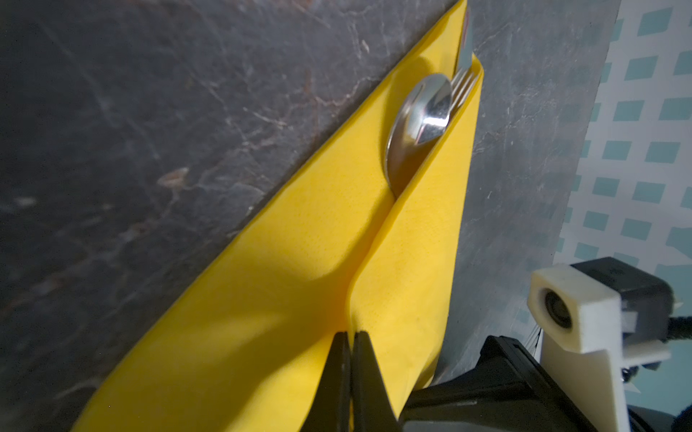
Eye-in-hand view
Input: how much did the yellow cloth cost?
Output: can't tell from the photo
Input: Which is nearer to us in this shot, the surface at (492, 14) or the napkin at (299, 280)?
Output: The napkin at (299, 280)
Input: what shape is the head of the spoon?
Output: a rounded oval
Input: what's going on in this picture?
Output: a gripper is at a folded yellow cloth with a spoon and other cutlery tucked inside, on a dark marbled surface.
